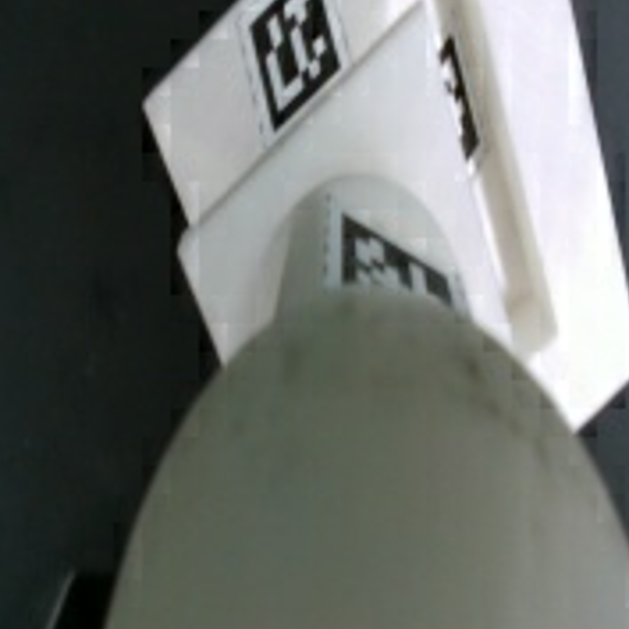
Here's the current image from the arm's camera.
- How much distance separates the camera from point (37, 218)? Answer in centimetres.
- Approx. 17.7 centimetres
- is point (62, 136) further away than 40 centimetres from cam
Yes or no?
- No
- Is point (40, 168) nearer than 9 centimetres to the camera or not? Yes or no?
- No
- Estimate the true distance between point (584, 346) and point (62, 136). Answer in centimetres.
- Approx. 15.8 centimetres
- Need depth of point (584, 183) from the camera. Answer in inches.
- Approx. 5.8 inches
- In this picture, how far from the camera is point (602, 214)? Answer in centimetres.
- Approx. 15.0 centimetres
